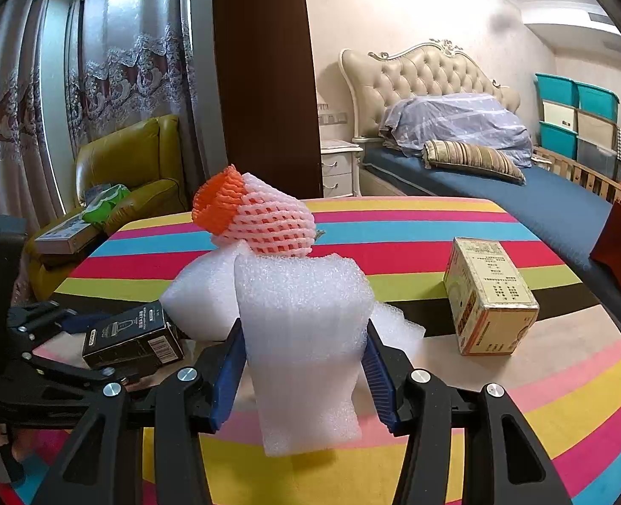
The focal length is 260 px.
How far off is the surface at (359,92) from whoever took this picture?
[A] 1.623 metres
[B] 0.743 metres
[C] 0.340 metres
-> [A] 1.623 metres
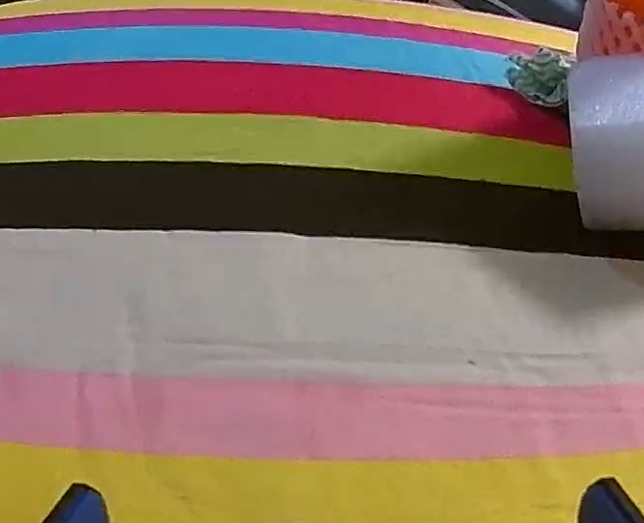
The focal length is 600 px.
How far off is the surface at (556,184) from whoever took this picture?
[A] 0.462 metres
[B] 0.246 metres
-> [B] 0.246 metres
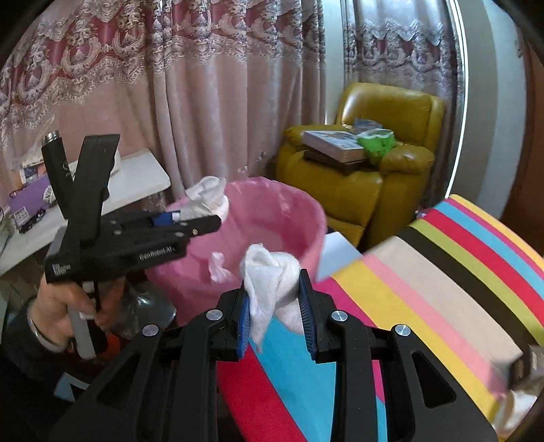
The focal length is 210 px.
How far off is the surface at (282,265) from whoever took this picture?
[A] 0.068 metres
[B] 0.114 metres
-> [B] 0.114 metres
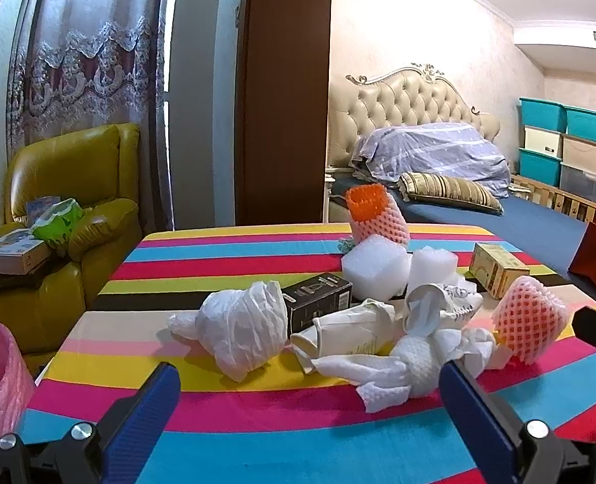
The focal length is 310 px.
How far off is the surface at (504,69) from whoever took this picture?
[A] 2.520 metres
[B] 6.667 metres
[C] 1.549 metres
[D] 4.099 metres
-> [A] 2.520 metres
